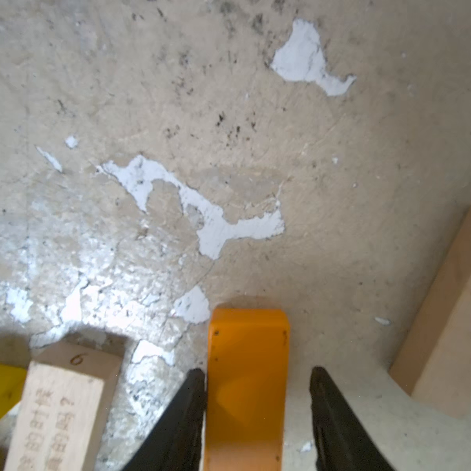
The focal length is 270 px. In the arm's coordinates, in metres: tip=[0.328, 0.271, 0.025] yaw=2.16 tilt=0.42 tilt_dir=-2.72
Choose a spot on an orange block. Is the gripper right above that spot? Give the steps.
Orange block: pixel (249, 334)
Spot straight below the gripper: (252, 385)
Offset right in the image ≈ 0.000 m
Offset up in the image ≈ 0.019 m
Image right, in the arm's axes = (cos(yaw), sin(yaw)) = (cos(2.16), sin(2.16)) = (-0.556, 0.831)
Image up, in the arm's axes = (-sin(yaw), cos(yaw)) = (-0.831, -0.556)
Move = offset right * image right + offset up * image up = 0.000 * (-0.556, 0.831) + 0.019 * (-0.831, -0.556) = (-0.016, -0.011) m
Goal = tip + move = (0.328, 0.271) + (-0.016, -0.011) = (0.312, 0.260) m
Distance to move = sqrt((-0.016)^2 + (-0.011)^2) = 0.019 m
Lined up (within 0.02 m)? 0.019 < 0.02, so yes
